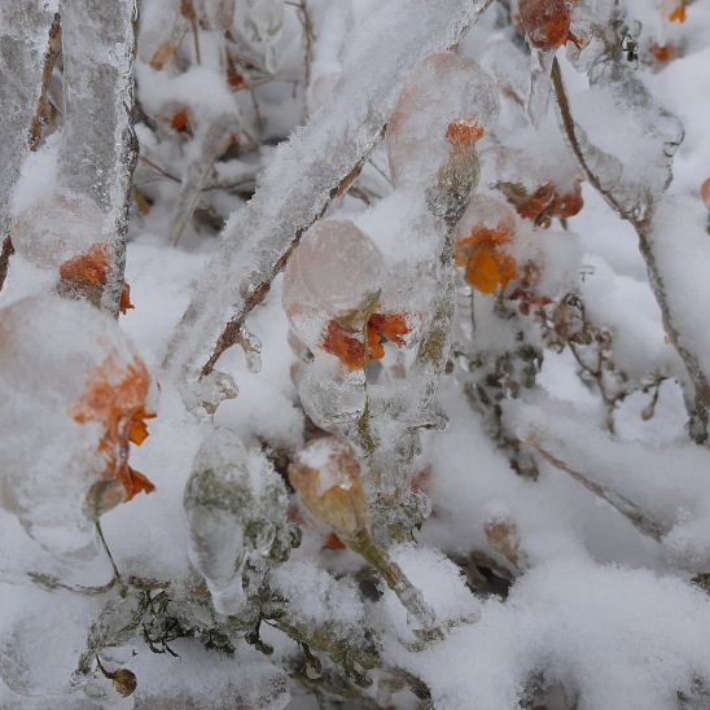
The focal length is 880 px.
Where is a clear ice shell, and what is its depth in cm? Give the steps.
Position in the image: (39, 413)
Endpoints: (36, 538), (47, 297)
Apparent size = sqrt((47 - 36)**2 + (538 - 297)**2) = 241 px
True size ~ 3.9 cm
Depth = focal length * true size / apparent size = 880 * 3.9 / 241 = 14.2 cm
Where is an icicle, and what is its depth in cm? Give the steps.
Position in the image: (219, 517)
Endpoints: (218, 429), (222, 613)
Apparent size = sqrt((222 - 218)**2 + (613 - 429)**2) = 184 px
True size ~ 3.4 cm
Depth = focal length * true size / apparent size = 880 * 3.4 / 184 = 16.3 cm
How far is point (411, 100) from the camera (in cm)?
19.4
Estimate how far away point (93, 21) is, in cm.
21.8
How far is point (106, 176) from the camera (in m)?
0.227
